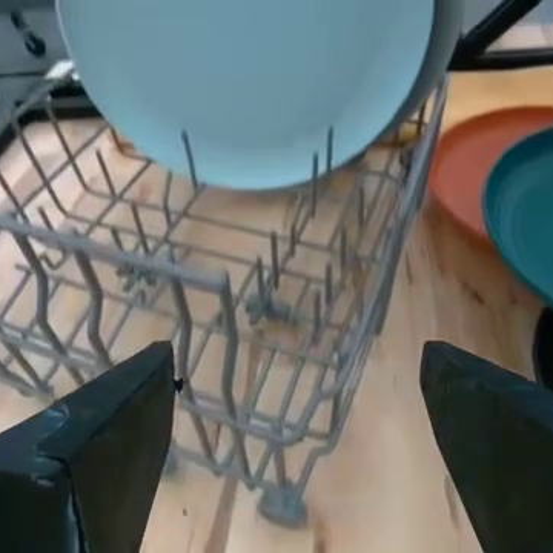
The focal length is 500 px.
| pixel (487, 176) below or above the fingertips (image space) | above |
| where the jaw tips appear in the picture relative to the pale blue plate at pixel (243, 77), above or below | below |
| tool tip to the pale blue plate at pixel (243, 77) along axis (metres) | 0.323 |
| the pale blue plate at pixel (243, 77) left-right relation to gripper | left |
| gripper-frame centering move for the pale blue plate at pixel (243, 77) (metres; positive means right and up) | [-0.025, 0.073] |
